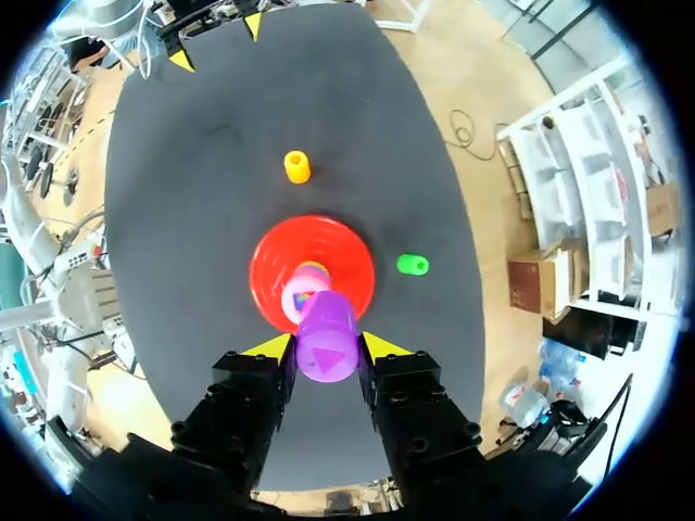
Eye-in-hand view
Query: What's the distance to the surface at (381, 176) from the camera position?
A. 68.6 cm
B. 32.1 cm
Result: B.
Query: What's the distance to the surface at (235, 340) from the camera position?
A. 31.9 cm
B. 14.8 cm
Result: A.
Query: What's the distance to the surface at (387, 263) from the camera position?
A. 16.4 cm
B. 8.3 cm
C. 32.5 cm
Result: C.
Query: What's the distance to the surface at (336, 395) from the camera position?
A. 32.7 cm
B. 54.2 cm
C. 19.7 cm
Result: A.
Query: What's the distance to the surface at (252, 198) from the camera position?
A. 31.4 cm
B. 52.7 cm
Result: A.
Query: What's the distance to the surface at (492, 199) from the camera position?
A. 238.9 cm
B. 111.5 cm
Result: B.
